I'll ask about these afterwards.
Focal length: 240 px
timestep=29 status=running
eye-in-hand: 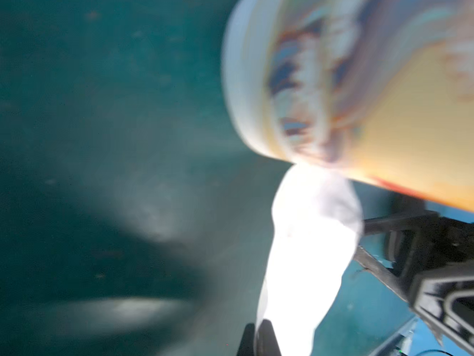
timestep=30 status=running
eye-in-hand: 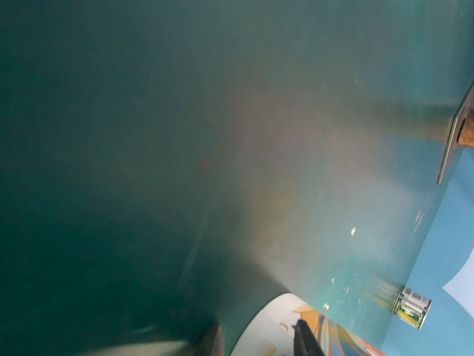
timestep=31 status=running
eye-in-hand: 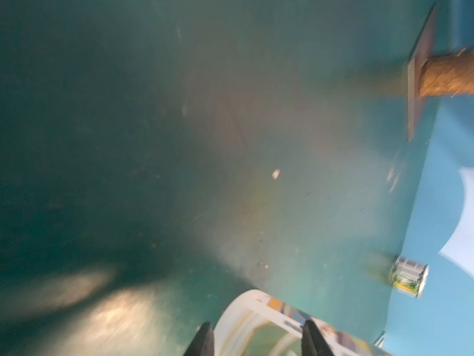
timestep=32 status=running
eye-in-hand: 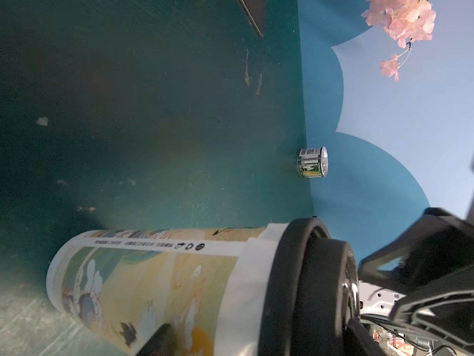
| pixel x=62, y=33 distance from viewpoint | 171mm |
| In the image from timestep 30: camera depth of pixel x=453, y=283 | 499mm |
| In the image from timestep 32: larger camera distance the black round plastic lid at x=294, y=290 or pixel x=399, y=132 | Pixel x=399, y=132 |
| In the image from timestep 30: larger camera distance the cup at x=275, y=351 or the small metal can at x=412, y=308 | The small metal can |
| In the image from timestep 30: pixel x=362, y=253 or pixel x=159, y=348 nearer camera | Pixel x=159, y=348 |
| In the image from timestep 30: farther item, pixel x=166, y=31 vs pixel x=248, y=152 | Pixel x=248, y=152 |
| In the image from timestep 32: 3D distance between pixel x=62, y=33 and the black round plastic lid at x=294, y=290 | 205mm |
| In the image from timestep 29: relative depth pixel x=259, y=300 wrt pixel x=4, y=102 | 68mm |
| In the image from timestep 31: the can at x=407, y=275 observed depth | 472mm |
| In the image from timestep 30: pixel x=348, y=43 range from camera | 92mm |
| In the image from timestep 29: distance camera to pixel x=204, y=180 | 85mm |
